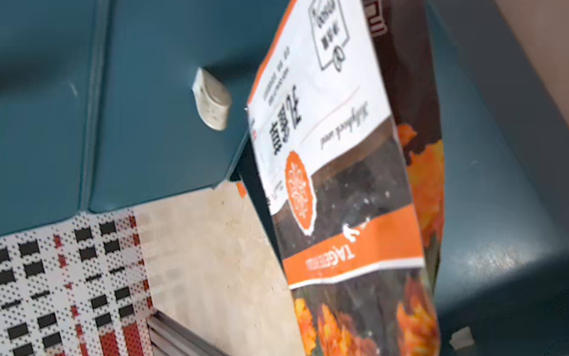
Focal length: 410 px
From where the picture was taken, pixel [319, 91] is about ninety-three millimetres away.
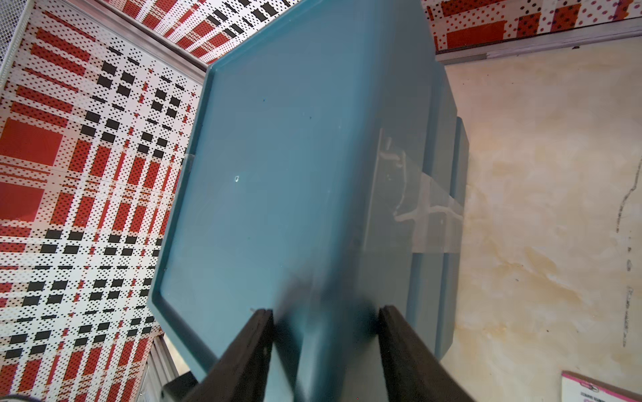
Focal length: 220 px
From where the picture was taken, pixel [464, 296] is about two hundred forty-one millimetres away.
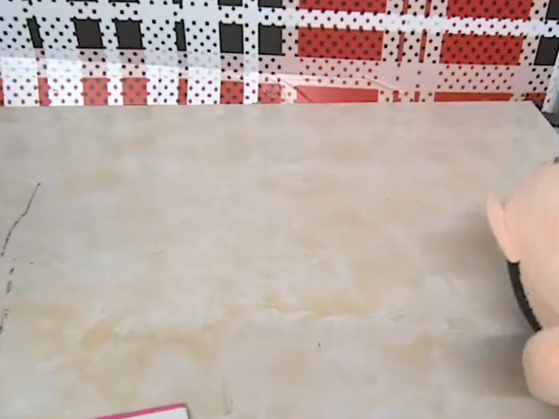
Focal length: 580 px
From where the picture was taken, pixel [411, 48] is about four hundred seventy-four millimetres away.
